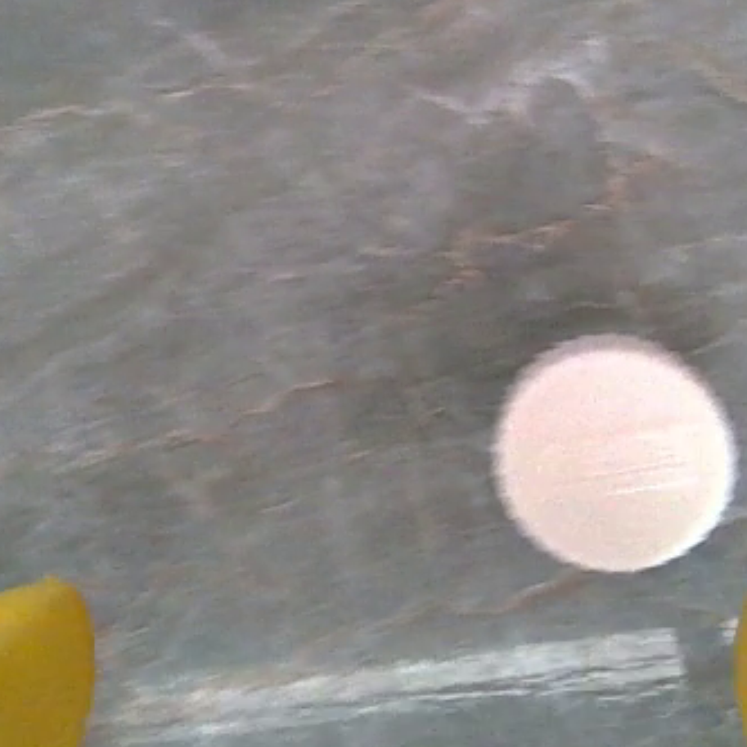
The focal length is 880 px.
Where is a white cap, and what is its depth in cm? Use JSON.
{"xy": [613, 439], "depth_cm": 15.4}
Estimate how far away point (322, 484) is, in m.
0.18
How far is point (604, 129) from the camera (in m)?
0.16
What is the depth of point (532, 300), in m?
0.17
